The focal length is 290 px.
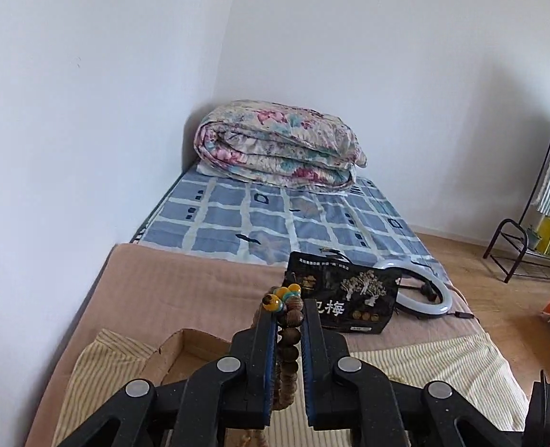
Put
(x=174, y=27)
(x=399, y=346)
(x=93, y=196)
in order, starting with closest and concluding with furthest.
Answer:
(x=93, y=196) < (x=399, y=346) < (x=174, y=27)

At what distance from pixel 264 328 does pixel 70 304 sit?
52.3cm

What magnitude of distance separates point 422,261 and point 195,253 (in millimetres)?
761

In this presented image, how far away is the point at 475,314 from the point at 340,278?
119.3 cm

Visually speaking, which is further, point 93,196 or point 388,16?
point 388,16

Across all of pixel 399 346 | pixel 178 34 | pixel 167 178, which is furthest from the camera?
pixel 167 178

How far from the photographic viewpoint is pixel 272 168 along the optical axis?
1243 mm

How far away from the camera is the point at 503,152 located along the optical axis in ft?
5.57

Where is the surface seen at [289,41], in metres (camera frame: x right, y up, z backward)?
(0.070, 1.011, -1.414)

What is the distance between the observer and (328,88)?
1546 millimetres

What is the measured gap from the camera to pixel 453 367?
0.50 metres

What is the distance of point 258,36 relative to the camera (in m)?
1.40

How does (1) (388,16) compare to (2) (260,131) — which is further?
(1) (388,16)

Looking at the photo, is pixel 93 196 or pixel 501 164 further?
pixel 501 164

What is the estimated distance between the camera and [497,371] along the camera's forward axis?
490 millimetres

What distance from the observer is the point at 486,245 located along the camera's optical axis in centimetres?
206.1

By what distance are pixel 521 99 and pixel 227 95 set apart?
7.017 feet

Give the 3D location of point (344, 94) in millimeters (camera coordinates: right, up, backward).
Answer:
(394, 747, -1564)

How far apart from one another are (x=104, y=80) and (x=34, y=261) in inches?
13.25

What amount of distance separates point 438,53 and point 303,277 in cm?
175.2

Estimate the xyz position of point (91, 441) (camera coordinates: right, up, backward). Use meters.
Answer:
(-0.045, -0.051, -0.045)

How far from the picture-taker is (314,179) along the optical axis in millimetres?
1285

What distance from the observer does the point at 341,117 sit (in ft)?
5.33
